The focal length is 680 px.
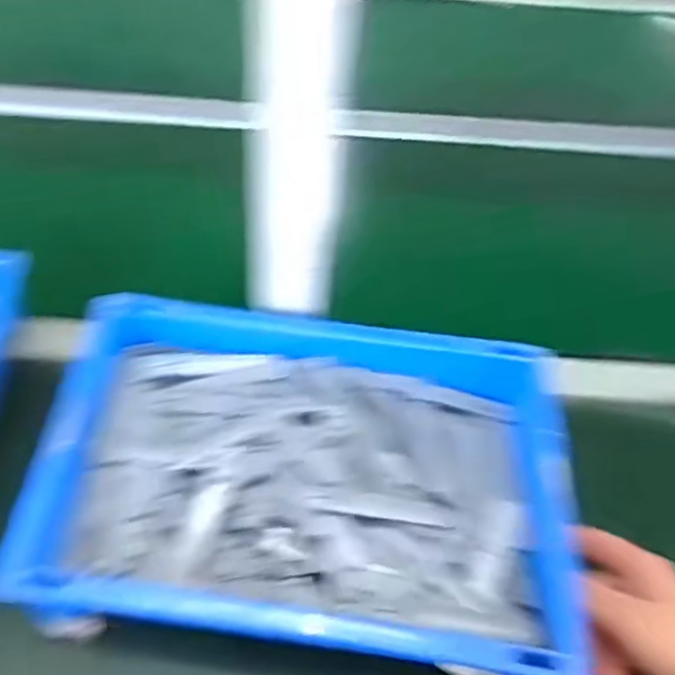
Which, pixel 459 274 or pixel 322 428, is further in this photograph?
pixel 459 274

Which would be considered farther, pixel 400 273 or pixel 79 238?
pixel 400 273

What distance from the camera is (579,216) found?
90.5 cm

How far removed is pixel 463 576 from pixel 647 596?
10.5 centimetres

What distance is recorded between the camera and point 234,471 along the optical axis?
1.368 ft

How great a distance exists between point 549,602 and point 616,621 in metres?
0.06

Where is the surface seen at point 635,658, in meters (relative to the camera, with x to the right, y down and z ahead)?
(0.167, 0.183, 0.410)

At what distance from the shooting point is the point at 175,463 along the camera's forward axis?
0.42 metres

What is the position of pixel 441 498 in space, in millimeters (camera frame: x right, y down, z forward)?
(62, 99, 432)

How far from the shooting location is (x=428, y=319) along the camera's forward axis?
1.03m

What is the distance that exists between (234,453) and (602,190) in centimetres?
64.6

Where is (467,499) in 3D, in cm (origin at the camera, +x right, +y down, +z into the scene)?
(7.8, 9.9, 43.1)

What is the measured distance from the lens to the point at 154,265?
73.8cm

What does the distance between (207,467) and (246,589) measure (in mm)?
77

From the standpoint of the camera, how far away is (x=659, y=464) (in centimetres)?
53.7

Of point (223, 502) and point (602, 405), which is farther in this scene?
point (602, 405)

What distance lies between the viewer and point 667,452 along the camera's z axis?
529 millimetres

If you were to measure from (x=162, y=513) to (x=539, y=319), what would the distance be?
2.314 feet

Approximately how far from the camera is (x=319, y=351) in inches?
19.39

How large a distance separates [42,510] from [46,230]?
1.454 feet

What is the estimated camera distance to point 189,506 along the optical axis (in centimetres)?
40.4

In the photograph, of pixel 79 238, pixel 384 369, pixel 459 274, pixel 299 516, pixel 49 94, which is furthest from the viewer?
pixel 459 274

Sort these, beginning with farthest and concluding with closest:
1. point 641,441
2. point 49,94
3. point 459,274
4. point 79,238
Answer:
1. point 459,274
2. point 49,94
3. point 79,238
4. point 641,441
